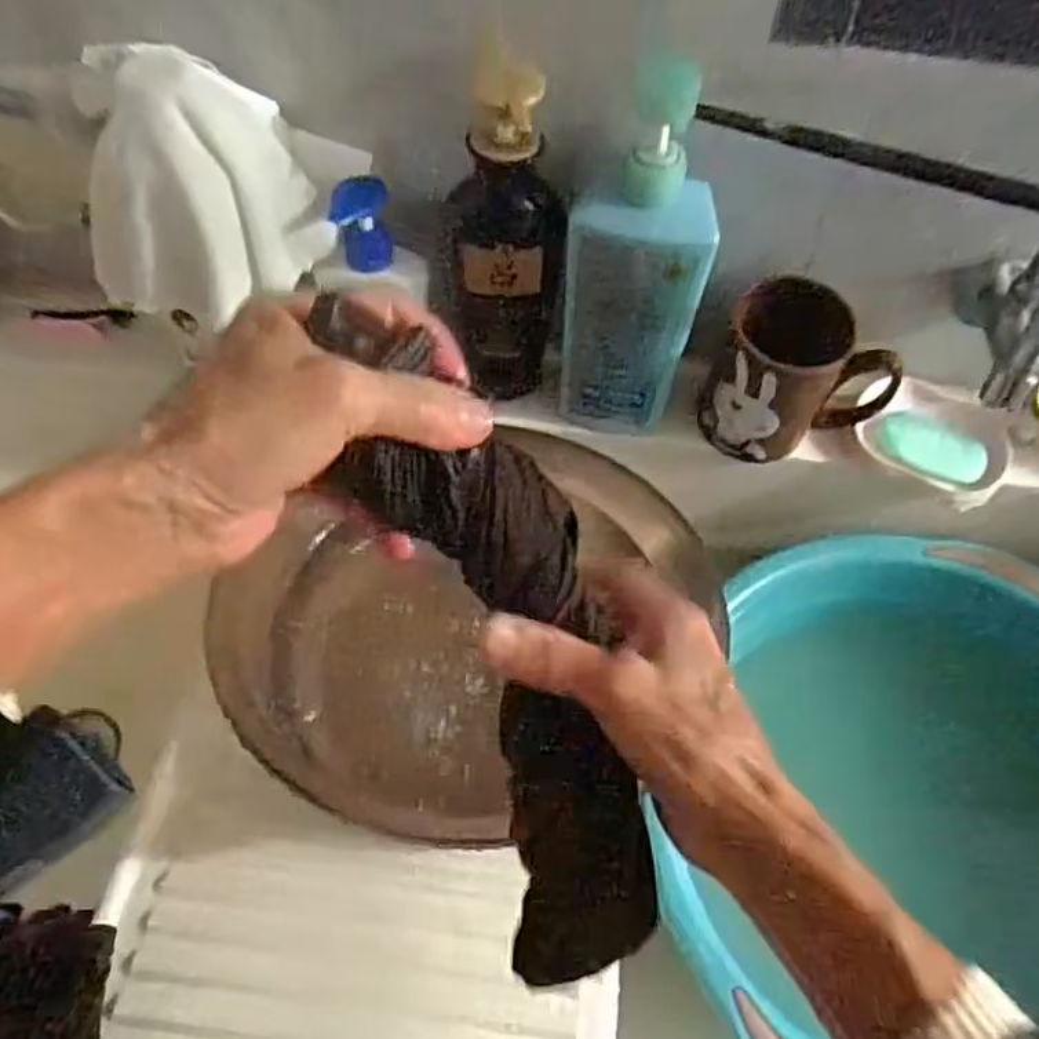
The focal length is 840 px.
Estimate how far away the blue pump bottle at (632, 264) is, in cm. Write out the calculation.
Opposite edges: (653, 56), (634, 429)
Physical span ≈ 22.8 cm
Apparent span = √((653 - 634)² + (429 - 56)²) = 373 px
Depth = focal length · physical span / apparent span = 840 · 22.8 / 373 = 51.3 cm
